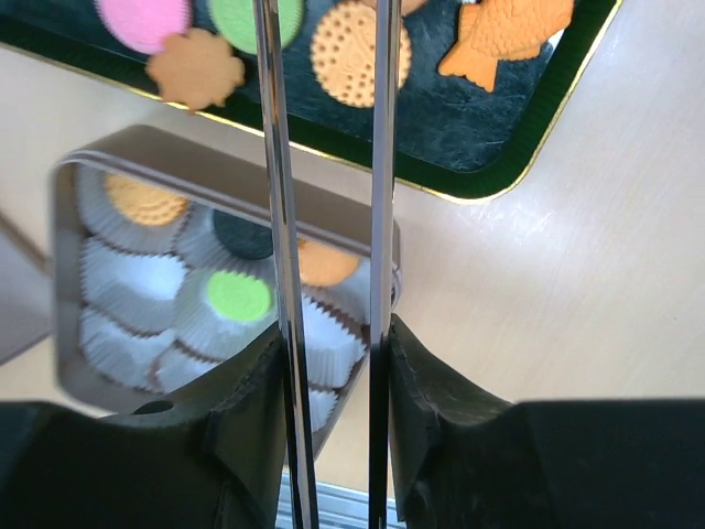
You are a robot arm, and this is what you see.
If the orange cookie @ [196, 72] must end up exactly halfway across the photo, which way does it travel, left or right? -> right
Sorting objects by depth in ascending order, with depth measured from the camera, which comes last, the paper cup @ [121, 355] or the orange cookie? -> the paper cup
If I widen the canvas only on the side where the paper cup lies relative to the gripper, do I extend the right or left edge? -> left
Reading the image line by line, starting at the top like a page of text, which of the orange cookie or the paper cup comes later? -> the paper cup
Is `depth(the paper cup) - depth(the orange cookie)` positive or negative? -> positive
